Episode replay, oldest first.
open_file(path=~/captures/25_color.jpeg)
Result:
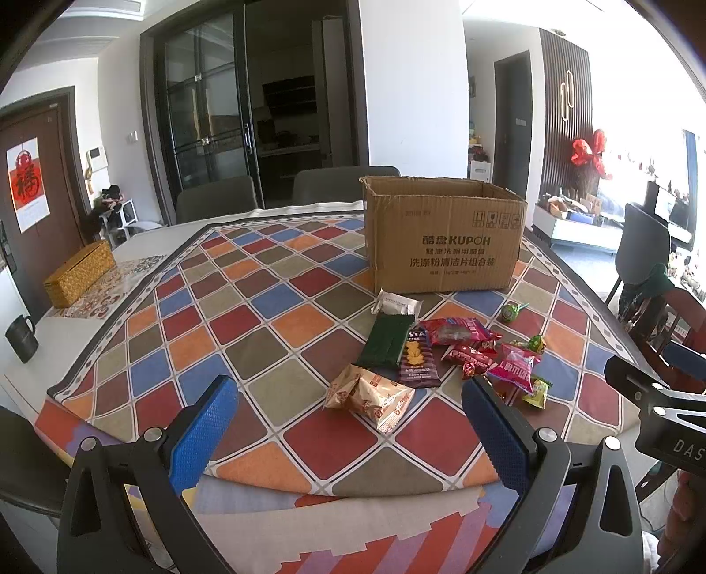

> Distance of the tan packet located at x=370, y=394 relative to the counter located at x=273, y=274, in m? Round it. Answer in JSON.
{"answer_m": 0.32}
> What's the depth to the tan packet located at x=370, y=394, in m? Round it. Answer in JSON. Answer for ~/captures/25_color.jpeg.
{"answer_m": 0.22}
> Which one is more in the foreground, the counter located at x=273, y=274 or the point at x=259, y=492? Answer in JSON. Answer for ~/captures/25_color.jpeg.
{"answer": "point at x=259, y=492"}
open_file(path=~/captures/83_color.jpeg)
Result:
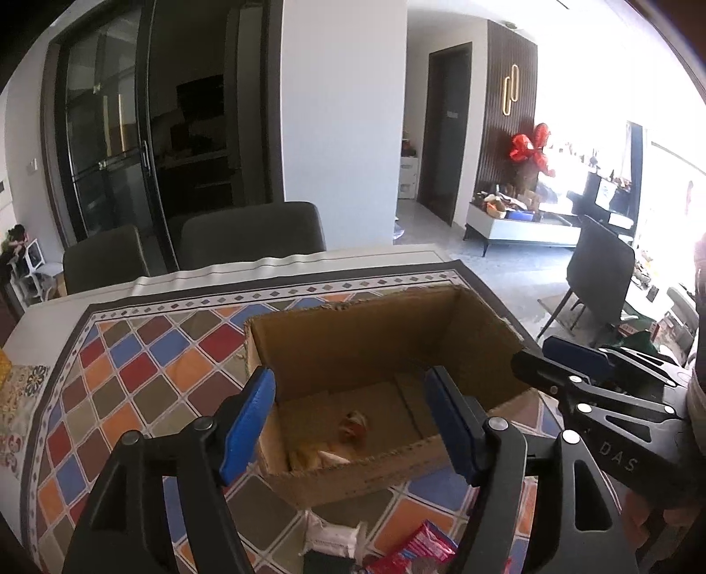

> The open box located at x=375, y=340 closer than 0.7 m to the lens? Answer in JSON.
{"answer": true}
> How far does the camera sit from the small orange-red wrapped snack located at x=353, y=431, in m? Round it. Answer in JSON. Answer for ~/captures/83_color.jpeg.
{"answer_m": 0.28}
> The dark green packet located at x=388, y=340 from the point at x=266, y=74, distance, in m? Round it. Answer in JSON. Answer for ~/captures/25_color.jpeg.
{"answer_m": 3.90}
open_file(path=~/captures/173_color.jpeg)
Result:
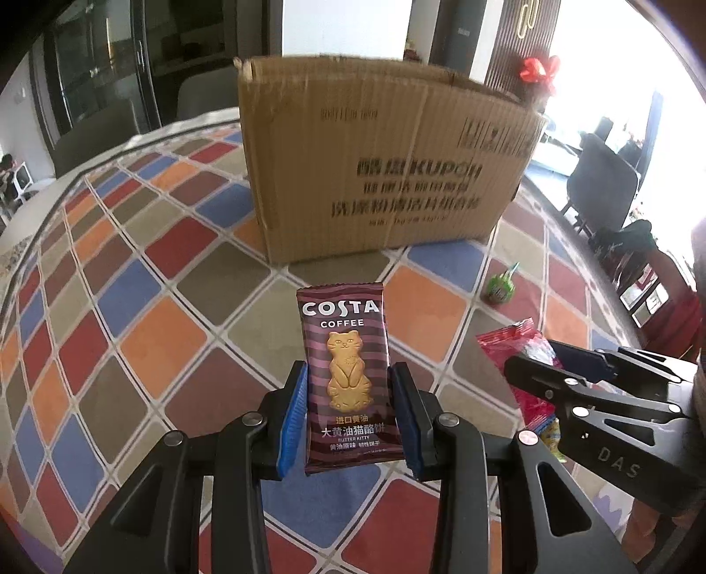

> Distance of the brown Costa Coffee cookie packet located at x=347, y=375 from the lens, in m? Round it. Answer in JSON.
{"answer_m": 0.12}
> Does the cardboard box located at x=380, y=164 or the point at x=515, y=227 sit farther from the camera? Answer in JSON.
{"answer": "point at x=515, y=227"}
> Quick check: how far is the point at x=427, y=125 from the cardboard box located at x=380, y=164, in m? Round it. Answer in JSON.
{"answer_m": 0.04}
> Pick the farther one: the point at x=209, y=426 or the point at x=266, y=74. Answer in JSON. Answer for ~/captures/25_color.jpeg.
{"answer": "point at x=266, y=74"}
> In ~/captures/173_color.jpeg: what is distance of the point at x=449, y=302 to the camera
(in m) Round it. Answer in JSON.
{"answer_m": 0.22}
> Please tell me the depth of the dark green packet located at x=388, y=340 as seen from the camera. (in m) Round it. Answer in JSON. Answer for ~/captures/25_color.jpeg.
{"answer_m": 0.31}
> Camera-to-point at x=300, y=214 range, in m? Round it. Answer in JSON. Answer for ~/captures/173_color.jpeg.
{"answer_m": 0.18}
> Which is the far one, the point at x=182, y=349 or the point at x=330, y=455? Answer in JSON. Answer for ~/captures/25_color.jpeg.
{"answer": "point at x=182, y=349"}
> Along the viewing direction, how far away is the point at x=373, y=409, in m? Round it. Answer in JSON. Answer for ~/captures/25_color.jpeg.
{"answer_m": 0.21}
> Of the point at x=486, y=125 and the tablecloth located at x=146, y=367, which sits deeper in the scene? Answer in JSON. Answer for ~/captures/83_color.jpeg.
{"answer": "point at x=486, y=125"}
